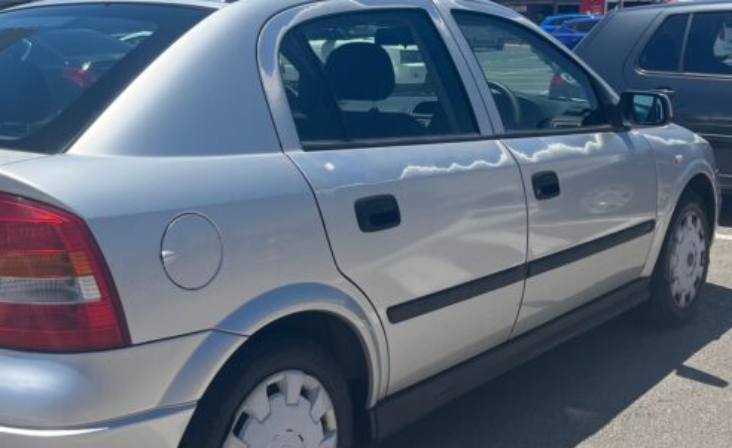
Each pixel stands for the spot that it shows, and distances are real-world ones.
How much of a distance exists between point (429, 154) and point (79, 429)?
58.6 inches

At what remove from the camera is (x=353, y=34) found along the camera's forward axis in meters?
3.39

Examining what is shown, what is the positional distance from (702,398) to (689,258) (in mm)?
1042

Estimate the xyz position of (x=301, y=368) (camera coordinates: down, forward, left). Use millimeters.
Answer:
(398, 2787, 180)

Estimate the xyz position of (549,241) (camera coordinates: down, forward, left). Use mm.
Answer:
(65, 3823, -683)

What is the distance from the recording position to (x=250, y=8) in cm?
302

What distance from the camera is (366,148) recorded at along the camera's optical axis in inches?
121

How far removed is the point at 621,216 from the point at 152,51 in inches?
92.6

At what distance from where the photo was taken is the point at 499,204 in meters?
3.51

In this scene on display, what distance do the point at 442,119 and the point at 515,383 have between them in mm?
1483

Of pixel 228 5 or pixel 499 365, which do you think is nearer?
pixel 228 5

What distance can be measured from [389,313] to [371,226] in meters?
0.29

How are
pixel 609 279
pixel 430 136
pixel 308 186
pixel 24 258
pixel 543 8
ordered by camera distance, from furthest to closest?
pixel 543 8 > pixel 609 279 > pixel 430 136 > pixel 308 186 > pixel 24 258

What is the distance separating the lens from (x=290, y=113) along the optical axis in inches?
114

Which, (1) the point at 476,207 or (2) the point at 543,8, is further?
(2) the point at 543,8

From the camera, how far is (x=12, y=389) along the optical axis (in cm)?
227

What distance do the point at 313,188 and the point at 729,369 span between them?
2721mm

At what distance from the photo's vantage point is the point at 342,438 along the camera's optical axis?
299 centimetres

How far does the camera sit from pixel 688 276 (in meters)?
5.23

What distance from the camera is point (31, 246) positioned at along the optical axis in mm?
2270

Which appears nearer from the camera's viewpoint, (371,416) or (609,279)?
(371,416)

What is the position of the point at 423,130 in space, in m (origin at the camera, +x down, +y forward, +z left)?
(-0.32, 3.38, -0.19)

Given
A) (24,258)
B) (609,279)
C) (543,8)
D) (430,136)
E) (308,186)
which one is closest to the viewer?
(24,258)
